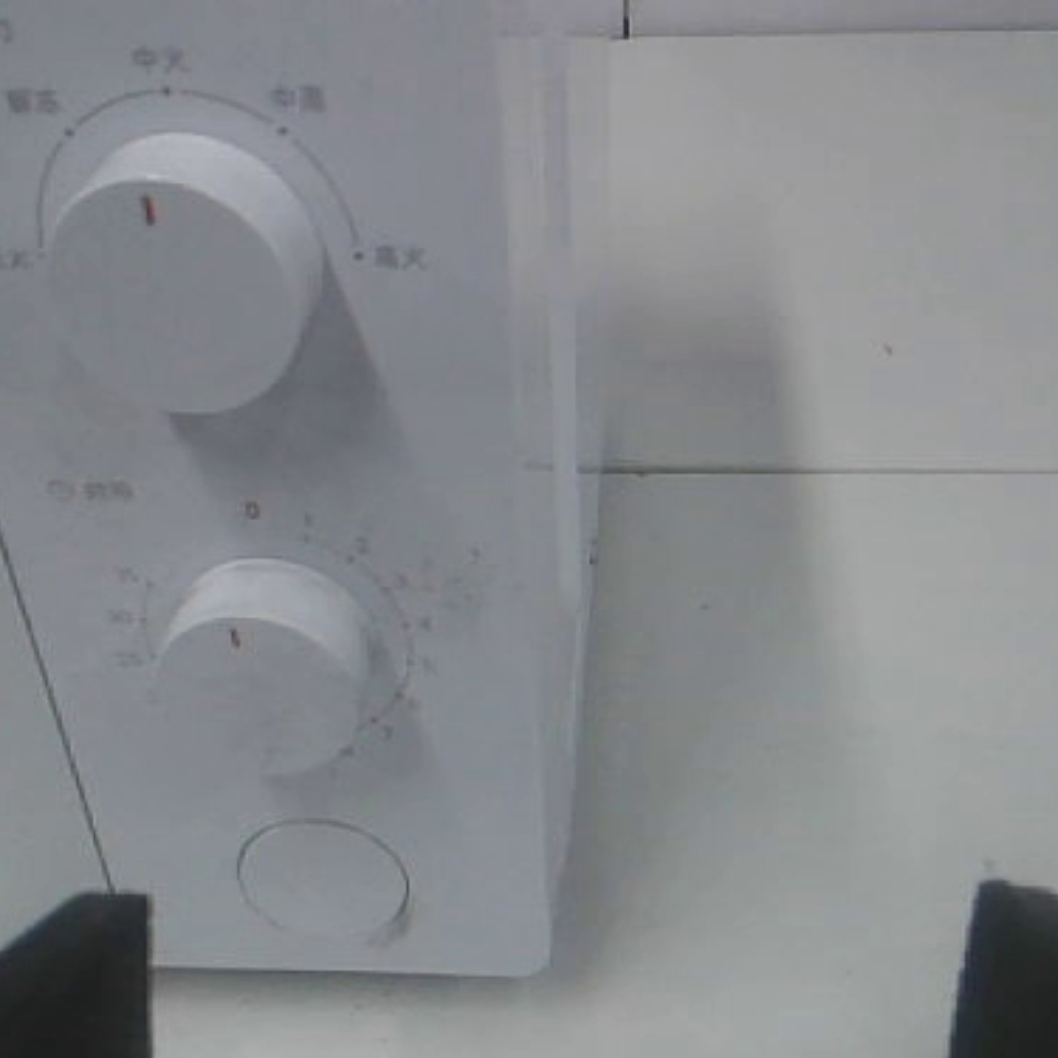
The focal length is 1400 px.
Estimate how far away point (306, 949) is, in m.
0.305
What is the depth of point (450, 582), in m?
0.246
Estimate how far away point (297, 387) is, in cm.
22.6
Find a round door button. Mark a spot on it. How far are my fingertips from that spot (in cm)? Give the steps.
Where the fingertips would meet: at (555, 988), depth ≈ 12.0 cm
Round door button: at (320, 881), depth ≈ 29.2 cm
Ahead = object depth - fingertip depth = 29.2 - 12.0 = 17.2 cm
Right of the fingertips ≈ -4.8 cm
Down from the fingertips ≈ 2.2 cm
Total distance = √(ahead² + right² + down²) = √(17.2² + (-4.8)² + 2.2²) = 18.0 cm
